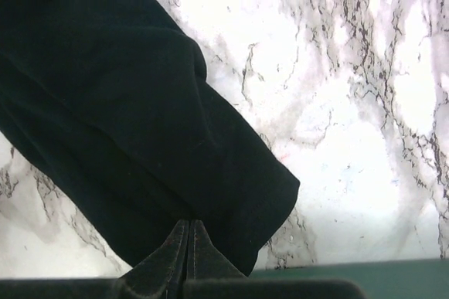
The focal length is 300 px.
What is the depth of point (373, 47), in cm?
17.1
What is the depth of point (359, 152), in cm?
18.9
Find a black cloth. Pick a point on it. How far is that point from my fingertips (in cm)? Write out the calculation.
Where the fingertips would meet: pixel (191, 227), depth ≈ 14.9 cm
Black cloth: pixel (94, 86), depth ≈ 14.5 cm
Forward = object depth − fingertip depth = 14.5 − 14.9 = -0.4 cm
Right of the fingertips ≈ -4.6 cm
Down from the fingertips ≈ -6.8 cm
Total distance = √(forward² + right² + down²) = √((-0.4)² + (-4.6)² + (-6.8)²) = 8.2 cm
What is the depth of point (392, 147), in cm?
18.9
